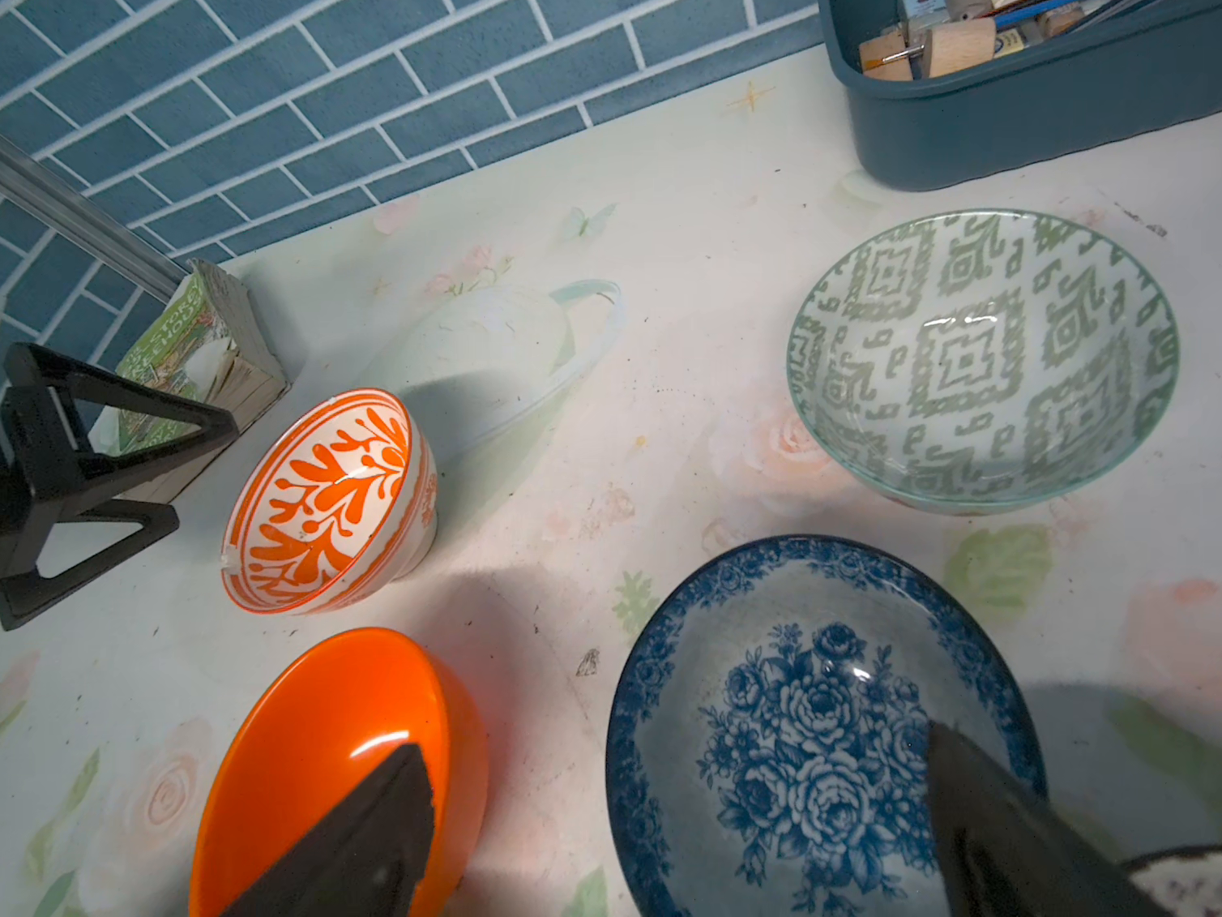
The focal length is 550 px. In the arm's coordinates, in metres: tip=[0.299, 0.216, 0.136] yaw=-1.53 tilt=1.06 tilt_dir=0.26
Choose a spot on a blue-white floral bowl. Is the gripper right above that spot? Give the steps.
Blue-white floral bowl: at (798, 704)
Going straight down, the gripper lands at: (792, 786)
Error right in the picture ≈ 0.005 m
Error up in the picture ≈ 0.024 m
Picture right, in the arm's axes = (cos(yaw), sin(yaw)) = (cos(-1.53), sin(-1.53)) = (0.041, -0.999)
Picture up, in the arm's axes = (-sin(yaw), cos(yaw)) = (0.999, 0.041)
Move = error right * picture right + error up * picture up = 0.005 * (0.041, -0.999) + 0.024 * (0.999, 0.041) = (0.024, -0.004) m
New position = tip + move = (0.299, 0.216) + (0.024, -0.004) = (0.323, 0.212) m
Distance to move = sqrt(0.024^2 + (-0.004)^2) = 0.024 m
Lined up (within 0.02 m)? 0.024 >= 0.02, so no
